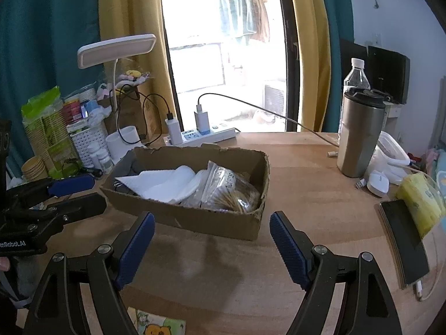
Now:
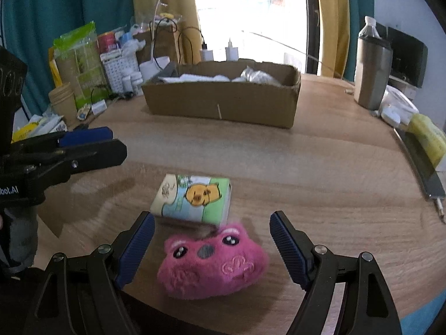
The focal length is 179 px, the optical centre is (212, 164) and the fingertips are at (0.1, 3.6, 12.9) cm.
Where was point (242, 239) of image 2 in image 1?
out of view
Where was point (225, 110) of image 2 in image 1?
[184, 223]
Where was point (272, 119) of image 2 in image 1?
[234, 235]
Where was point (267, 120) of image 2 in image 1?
[229, 235]
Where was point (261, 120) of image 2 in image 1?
[223, 234]
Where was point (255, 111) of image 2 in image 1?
[215, 229]
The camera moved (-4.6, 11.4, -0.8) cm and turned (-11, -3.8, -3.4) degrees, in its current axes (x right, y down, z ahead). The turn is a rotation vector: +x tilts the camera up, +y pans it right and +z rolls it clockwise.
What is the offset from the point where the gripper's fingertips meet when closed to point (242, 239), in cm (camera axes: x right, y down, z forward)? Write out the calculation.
In image 1: out of view, so can't triangulate
Estimated depth ≈ 11.7 cm
Right of the camera ≈ 2.2 cm
Down from the camera ≈ 5.3 cm
Offset = (right, down, depth) - fingertips = (2.2, 5.3, 11.7) - (0.1, 3.6, 12.9) = (2.1, 1.7, -1.2) cm
Between the fingers? maybe
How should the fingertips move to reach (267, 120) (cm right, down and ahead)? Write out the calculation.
In image 1: (229, 235)
Lens distortion: too large to triangulate
Estimated depth ≈ 24.5 cm
Right of the camera ≈ 8.0 cm
Down from the camera ≈ -6.4 cm
Offset = (right, down, depth) - fingertips = (8.0, -6.4, 24.5) - (0.1, 3.6, 12.9) = (7.9, -10.0, 11.6) cm
Between the fingers? no
